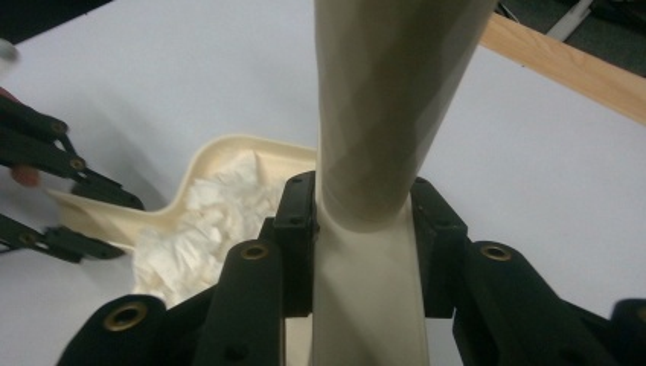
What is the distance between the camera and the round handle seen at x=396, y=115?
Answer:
Around 53 millimeters.
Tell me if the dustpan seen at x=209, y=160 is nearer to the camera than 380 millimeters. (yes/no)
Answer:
Yes.
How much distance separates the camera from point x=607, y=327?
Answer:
Around 60 millimeters.
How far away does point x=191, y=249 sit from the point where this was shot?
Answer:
Around 185 millimeters.
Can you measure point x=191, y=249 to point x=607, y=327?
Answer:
Around 177 millimeters.
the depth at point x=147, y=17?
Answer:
Around 361 millimeters.
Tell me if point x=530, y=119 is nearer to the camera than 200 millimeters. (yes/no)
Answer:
No.
